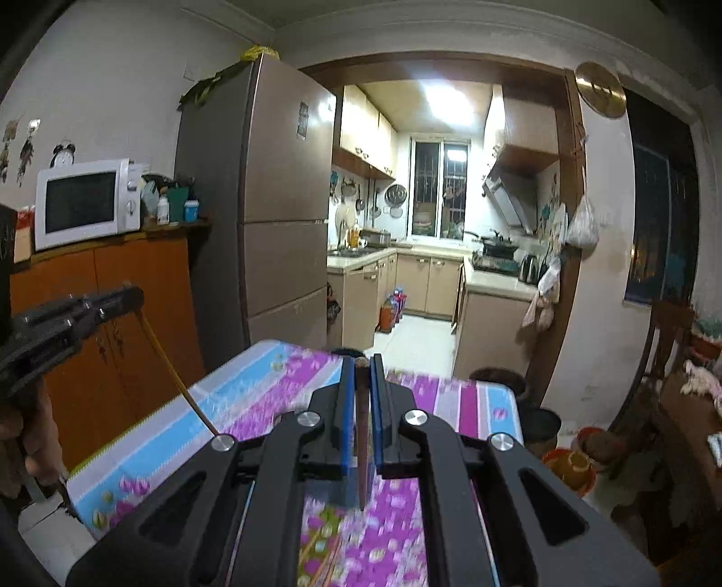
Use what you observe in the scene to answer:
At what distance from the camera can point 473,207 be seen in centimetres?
318.5

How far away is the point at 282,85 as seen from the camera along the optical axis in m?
0.828

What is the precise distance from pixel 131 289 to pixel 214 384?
1.826ft

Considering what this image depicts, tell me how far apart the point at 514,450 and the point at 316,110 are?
138.1cm

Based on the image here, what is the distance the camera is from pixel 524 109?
3.804 feet

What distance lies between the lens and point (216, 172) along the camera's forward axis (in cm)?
90.1

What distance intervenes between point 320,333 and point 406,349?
47.53 inches

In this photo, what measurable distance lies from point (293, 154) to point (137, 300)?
3.464ft

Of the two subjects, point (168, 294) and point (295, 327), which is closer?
point (168, 294)

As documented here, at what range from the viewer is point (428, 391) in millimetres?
650

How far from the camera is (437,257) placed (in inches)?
119.61

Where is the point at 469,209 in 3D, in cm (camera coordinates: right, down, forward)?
(136.9, -114.4, 323.2)

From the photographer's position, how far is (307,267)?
4.189ft

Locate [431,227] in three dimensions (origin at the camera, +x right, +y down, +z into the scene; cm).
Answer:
(90.9, -94.5, 351.2)

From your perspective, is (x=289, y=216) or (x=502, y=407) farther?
(x=289, y=216)

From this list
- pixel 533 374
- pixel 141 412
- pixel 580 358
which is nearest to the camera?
pixel 141 412

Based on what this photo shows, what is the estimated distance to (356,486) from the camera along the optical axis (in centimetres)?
31.1
